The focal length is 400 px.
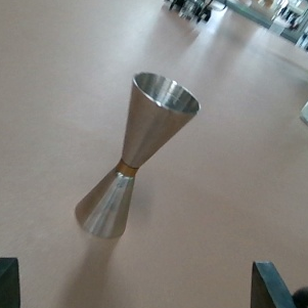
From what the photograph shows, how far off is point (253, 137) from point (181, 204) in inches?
10.52

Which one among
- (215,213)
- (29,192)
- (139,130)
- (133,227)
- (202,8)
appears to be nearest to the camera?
(139,130)

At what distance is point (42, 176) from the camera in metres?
0.321

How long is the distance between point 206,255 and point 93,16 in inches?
21.75

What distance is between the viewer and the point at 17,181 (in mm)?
303

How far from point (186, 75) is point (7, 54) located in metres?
0.338

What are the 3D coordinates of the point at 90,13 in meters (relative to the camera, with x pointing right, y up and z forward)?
(-0.121, 0.267, 0.742)

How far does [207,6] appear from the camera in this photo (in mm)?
1183

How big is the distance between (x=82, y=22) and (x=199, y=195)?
0.423 metres

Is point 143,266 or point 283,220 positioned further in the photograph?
point 283,220

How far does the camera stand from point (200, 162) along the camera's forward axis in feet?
1.516

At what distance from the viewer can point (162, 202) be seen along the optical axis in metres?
0.365

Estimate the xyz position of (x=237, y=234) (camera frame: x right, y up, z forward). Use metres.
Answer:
(0.079, -0.076, 0.377)

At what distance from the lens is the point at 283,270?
0.365 m

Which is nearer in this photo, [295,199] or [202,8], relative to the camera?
[295,199]

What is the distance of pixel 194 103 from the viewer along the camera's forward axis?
0.852 ft

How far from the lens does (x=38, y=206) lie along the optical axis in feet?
0.961

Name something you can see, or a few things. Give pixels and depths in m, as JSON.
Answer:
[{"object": "upright steel jigger", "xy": [134, 154], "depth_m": 0.268}]
